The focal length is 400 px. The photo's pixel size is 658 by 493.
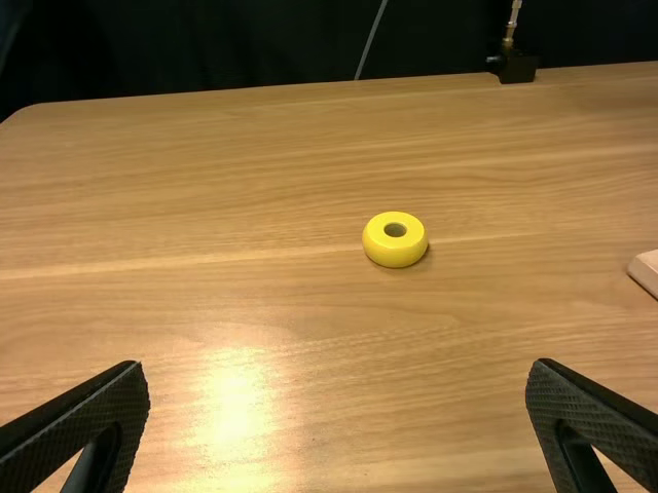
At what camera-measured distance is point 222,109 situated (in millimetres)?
520

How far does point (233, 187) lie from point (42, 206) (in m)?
0.18

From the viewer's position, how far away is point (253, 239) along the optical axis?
1.066 ft

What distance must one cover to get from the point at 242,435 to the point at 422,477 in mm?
92

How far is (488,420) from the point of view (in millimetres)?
209

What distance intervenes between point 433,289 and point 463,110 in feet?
0.98

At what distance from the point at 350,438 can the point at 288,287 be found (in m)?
0.11

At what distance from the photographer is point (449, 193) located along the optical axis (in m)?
0.36

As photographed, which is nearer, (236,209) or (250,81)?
(236,209)

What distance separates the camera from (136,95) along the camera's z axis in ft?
2.32

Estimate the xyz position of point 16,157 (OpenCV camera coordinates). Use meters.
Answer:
(-0.355, -0.098, 0.447)

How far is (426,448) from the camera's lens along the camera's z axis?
0.656ft

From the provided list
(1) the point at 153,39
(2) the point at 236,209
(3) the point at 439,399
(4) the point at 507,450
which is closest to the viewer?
(4) the point at 507,450

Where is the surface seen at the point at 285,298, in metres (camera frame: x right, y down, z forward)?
(-0.033, 0.037, 0.278)

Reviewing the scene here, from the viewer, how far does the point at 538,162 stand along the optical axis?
0.39m

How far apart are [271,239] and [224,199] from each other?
0.253 feet

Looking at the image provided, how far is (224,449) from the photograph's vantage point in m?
0.20

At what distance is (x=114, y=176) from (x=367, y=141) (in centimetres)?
26.6

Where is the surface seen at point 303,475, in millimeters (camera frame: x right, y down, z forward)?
(-14, 112, 193)

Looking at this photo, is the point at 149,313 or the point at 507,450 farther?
the point at 149,313

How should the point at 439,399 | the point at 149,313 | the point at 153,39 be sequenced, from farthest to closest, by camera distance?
the point at 153,39, the point at 149,313, the point at 439,399

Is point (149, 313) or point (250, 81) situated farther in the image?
point (250, 81)

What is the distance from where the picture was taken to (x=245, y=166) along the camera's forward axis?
410mm
